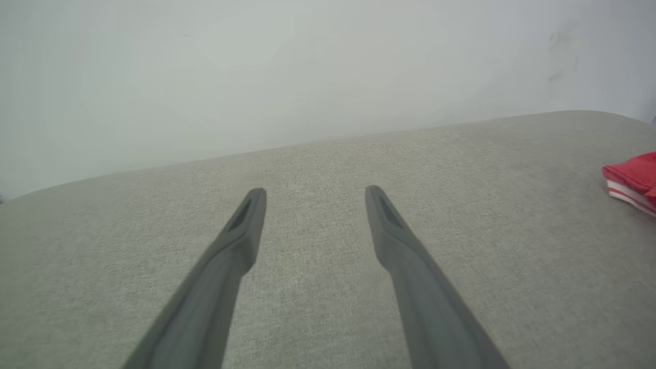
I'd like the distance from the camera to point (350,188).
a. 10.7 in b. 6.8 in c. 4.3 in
a.
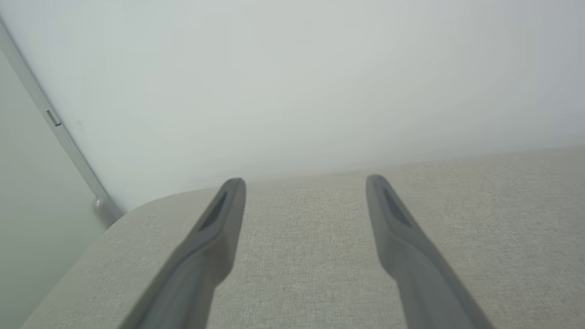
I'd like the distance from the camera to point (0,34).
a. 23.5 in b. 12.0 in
a.
